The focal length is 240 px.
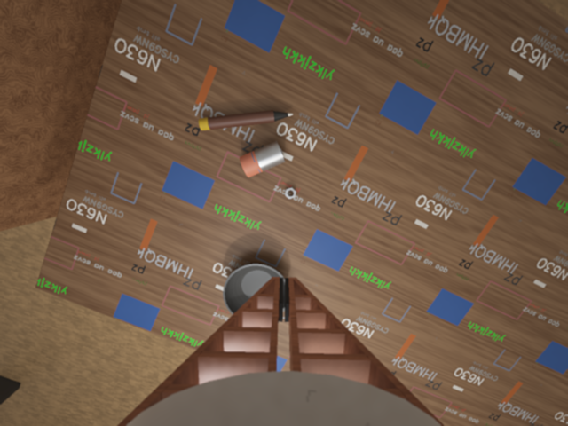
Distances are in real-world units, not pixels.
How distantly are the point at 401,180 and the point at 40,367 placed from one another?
2.024 meters

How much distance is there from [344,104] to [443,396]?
0.596 meters

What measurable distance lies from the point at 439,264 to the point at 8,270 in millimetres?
1841

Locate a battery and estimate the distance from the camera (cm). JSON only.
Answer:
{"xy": [262, 159], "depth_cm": 35.1}

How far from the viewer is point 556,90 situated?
36.7 cm

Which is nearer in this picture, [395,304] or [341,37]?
[341,37]

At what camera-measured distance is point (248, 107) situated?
366mm

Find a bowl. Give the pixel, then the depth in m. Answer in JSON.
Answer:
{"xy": [247, 284], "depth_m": 0.425}

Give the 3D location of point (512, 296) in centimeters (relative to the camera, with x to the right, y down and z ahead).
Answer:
(41.8, 15.3, 44.3)

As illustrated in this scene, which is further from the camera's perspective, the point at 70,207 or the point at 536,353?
the point at 536,353

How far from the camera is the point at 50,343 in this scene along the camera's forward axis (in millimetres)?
1309

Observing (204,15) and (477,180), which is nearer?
(204,15)

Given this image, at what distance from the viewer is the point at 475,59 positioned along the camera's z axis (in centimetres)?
35.6

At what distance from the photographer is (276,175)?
1.275ft

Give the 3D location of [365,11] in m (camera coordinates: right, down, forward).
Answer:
(0.114, -0.284, 0.340)

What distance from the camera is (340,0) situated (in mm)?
337

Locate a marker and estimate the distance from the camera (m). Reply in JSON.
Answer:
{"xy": [241, 120], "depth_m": 0.353}

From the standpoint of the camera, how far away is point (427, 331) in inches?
17.98

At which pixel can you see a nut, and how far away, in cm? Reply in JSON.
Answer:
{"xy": [291, 196], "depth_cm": 38.8}

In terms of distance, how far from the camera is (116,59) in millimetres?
349

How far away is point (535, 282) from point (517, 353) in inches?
5.95
